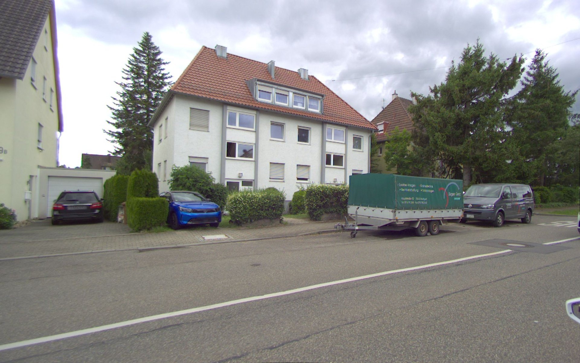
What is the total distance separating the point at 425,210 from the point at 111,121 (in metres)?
40.9

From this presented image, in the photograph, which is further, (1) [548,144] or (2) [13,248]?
(1) [548,144]

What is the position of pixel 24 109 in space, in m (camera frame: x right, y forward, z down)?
(-12.20, 13.58, -3.26)

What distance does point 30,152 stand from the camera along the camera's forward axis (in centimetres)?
1478

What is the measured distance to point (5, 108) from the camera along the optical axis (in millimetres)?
11707

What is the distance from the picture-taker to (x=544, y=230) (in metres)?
11.6

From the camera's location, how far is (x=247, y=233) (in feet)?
34.0

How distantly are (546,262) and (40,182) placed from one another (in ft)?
70.1

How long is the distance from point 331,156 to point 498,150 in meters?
12.4

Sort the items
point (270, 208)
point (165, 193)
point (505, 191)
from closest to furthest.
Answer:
point (270, 208) → point (505, 191) → point (165, 193)

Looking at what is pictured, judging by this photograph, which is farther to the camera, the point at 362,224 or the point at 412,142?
the point at 412,142

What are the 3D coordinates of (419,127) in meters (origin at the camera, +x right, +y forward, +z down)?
(11.73, 27.48, -4.97)

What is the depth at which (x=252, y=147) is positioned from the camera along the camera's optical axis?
64.6ft

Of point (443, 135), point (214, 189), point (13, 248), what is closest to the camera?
point (13, 248)

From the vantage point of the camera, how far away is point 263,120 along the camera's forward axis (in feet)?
66.5

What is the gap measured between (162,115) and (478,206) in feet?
64.2

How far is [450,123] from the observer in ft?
79.9

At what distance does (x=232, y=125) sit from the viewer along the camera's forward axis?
18968mm

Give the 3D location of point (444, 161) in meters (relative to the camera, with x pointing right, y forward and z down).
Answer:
(14.47, 28.21, -2.00)

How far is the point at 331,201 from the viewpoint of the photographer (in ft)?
47.1

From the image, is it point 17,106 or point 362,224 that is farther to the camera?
point 17,106

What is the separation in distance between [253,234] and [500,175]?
2152cm

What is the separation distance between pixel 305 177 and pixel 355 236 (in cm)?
1422
